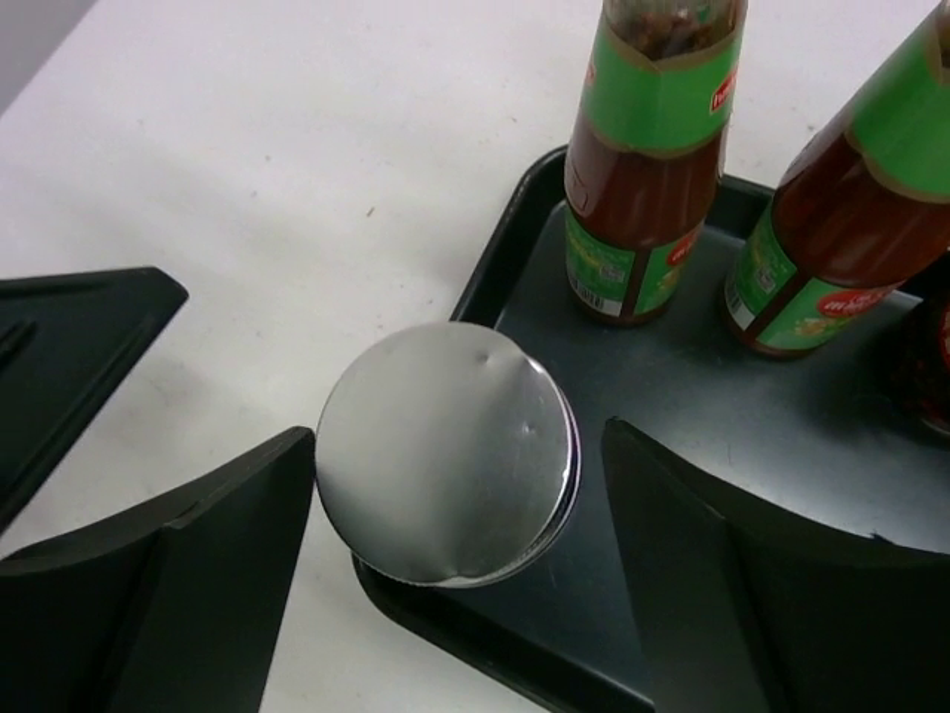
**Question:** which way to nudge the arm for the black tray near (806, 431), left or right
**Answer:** right

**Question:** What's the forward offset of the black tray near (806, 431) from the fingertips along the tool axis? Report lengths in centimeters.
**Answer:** 5.8

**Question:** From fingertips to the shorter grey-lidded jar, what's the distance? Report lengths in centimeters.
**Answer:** 2.7

